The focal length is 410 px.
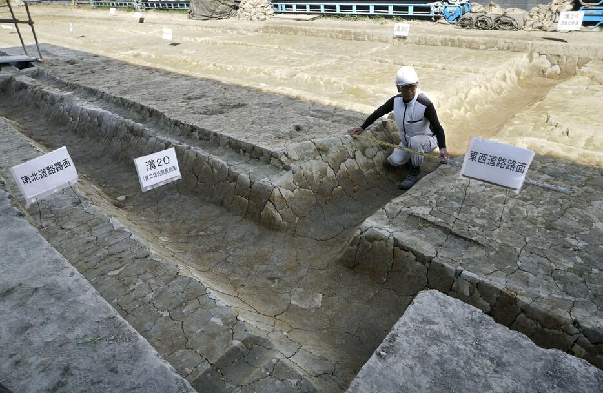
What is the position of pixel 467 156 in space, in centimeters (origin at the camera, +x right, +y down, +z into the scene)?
(130, -31, 321)

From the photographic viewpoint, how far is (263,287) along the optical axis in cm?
339

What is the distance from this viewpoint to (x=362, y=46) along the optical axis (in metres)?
9.89

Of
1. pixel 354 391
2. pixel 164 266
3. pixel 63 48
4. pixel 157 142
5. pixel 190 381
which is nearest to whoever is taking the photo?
pixel 354 391

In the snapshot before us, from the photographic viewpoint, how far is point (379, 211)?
3467 mm

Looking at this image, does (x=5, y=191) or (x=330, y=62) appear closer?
(x=5, y=191)

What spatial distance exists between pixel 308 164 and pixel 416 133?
123 cm

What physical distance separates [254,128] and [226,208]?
1109 mm

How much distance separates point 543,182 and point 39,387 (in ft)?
12.6

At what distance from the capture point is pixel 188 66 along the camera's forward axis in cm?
916

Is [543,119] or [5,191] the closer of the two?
[5,191]

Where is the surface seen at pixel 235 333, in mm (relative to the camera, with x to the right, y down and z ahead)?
(-405, 841, 2504)

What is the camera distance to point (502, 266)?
2750 millimetres

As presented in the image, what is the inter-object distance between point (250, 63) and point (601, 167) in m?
6.48

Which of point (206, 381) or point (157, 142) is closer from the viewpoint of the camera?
point (206, 381)

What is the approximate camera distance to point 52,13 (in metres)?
22.6

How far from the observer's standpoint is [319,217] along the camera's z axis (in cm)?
415

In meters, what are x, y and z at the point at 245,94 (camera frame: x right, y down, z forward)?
(-0.87, -1.58, 6.34)

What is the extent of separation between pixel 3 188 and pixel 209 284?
1893 millimetres

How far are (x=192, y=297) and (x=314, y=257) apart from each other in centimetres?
124

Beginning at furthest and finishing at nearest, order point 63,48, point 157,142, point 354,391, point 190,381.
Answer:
point 63,48 → point 157,142 → point 190,381 → point 354,391

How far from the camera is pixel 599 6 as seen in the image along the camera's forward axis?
909 cm

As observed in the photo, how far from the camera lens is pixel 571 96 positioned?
593 centimetres
